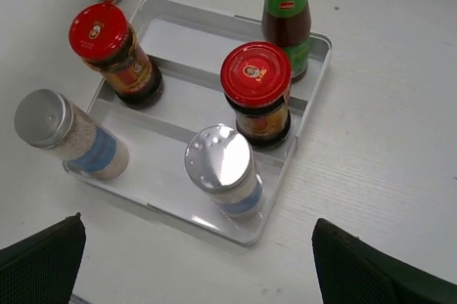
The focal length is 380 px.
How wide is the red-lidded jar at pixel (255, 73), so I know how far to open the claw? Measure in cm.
Best guess: 6.0 cm.
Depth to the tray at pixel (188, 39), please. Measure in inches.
I'd say 21.1 in.
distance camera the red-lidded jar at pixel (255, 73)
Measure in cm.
About 35.3 cm from the camera.
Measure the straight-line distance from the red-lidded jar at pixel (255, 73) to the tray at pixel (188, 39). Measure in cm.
Roughly 22.2 cm in a straight line.
